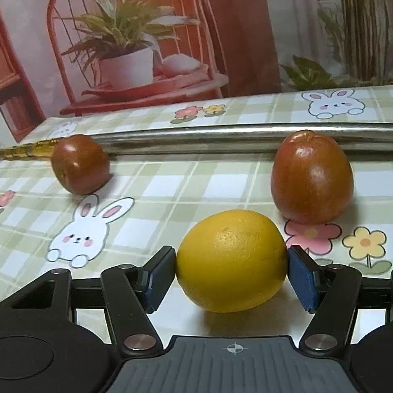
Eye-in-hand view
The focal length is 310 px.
Determine whether the yellow orange at (231, 261) is narrower than 4 cm.
Options: Yes | No
Answer: No
Give me the depth of the yellow orange at (231, 261).
Options: 23.3 cm | 42.9 cm | 12.6 cm | 79.1 cm
Answer: 12.6 cm
